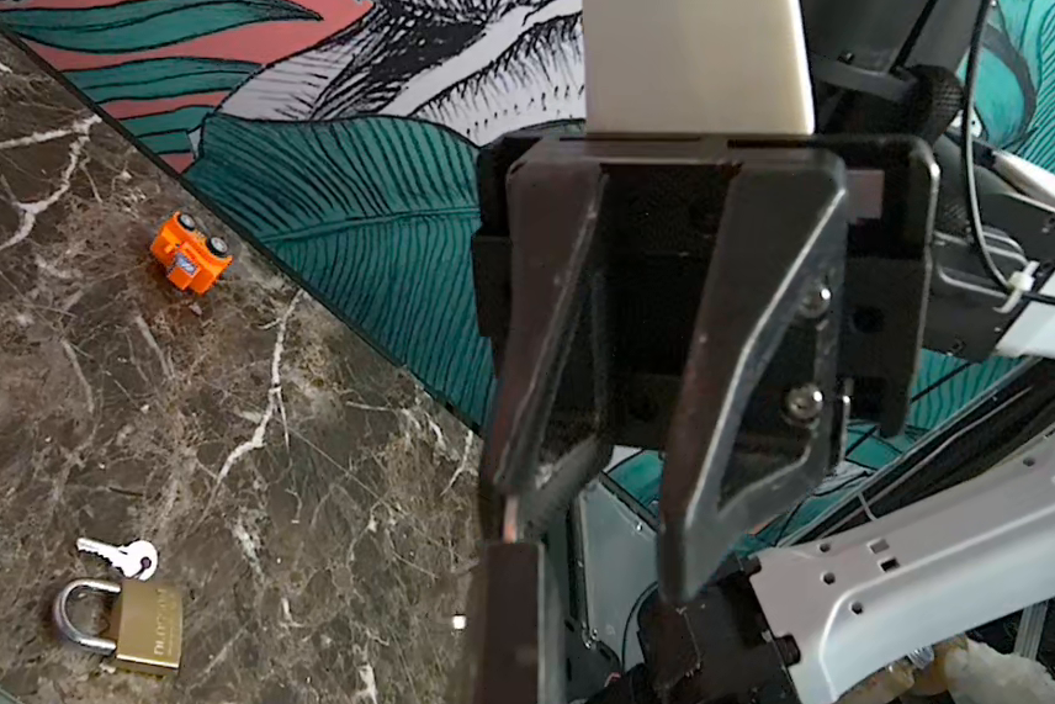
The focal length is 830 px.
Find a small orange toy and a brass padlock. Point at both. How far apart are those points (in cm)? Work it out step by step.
Small orange toy: pixel (189, 252), depth ≈ 50.3 cm
Brass padlock: pixel (148, 607), depth ≈ 35.0 cm
Difference across the image ≈ 15.2 cm
Depth difference = 50.3 - 35.0 = 15.3 cm
Distance = sqrt(difference across the image^2 + depth difference^2) = sqrt(15.2^2 + 15.3^2) = 21.6 cm
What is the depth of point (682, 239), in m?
0.180
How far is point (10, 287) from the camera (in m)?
0.417
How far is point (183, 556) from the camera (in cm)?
38.9
